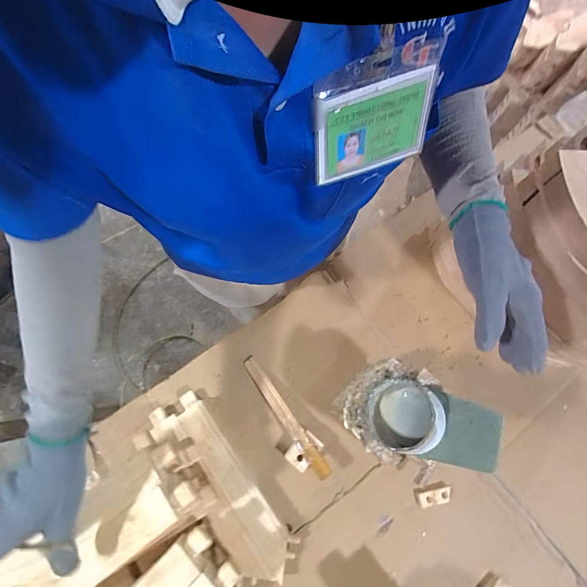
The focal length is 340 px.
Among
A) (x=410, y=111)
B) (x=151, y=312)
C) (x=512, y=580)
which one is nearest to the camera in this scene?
(x=410, y=111)

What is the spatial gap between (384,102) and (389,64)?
2.4 centimetres

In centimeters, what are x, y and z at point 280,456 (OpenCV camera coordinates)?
(-2.1, 26.1, 54.7)

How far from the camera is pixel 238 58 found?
184 millimetres

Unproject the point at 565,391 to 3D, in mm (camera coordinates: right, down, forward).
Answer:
(480, 173, 604)

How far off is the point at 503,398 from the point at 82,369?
0.641m

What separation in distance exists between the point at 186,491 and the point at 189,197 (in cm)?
34.1

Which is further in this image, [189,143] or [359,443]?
[359,443]

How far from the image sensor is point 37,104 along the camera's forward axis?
183mm

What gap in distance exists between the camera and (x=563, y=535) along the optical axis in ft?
1.782

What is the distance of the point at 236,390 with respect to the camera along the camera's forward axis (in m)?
0.576

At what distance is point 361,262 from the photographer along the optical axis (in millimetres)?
661

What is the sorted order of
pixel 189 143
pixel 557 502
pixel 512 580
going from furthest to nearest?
1. pixel 557 502
2. pixel 512 580
3. pixel 189 143

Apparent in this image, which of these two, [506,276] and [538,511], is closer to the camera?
[506,276]

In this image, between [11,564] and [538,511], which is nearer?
[11,564]

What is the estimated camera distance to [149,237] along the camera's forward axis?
142.8cm

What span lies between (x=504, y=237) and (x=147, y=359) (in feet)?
4.099

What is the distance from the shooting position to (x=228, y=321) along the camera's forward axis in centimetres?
133.1

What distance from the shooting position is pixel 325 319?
60.6 centimetres

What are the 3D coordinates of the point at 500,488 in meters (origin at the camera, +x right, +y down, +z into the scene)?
(0.333, 0.313, 0.548)

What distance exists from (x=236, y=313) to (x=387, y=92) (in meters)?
0.717

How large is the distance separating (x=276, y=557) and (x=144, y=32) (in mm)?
593

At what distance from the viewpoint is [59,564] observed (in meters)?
0.332
